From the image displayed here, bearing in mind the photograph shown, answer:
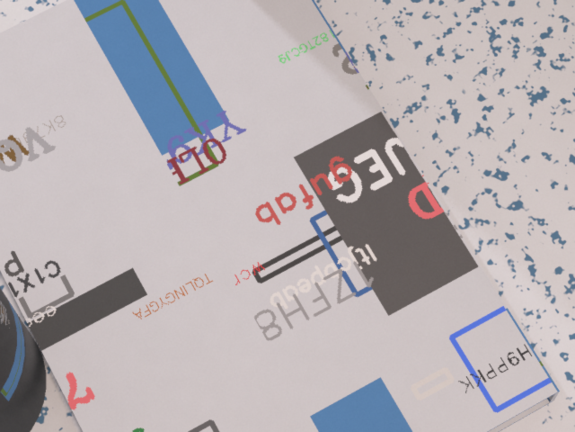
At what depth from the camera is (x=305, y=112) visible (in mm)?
567

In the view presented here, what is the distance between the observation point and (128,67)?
0.575 meters

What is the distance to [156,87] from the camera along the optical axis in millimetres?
572

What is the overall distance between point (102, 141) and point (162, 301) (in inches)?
2.55

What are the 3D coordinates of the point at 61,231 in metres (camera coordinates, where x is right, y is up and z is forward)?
(-0.080, -0.006, 0.554)

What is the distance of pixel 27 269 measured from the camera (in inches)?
21.62

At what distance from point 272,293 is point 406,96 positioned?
0.096m

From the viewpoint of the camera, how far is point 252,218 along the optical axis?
0.554 meters

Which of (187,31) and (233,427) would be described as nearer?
(233,427)

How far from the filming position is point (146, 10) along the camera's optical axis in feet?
1.912

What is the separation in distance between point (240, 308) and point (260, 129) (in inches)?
2.67

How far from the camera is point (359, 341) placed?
0.537 metres

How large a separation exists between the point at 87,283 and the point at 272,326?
0.067m

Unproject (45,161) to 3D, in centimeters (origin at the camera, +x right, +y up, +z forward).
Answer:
(-8.8, 2.0, 56.3)

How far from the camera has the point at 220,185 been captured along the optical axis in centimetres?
55.8

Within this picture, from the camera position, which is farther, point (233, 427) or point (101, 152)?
point (101, 152)

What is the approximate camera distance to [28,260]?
0.550 metres

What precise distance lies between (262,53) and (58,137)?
81mm

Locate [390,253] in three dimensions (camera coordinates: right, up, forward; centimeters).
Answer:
(3.6, -1.3, 54.8)

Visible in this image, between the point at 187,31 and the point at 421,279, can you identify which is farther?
the point at 187,31
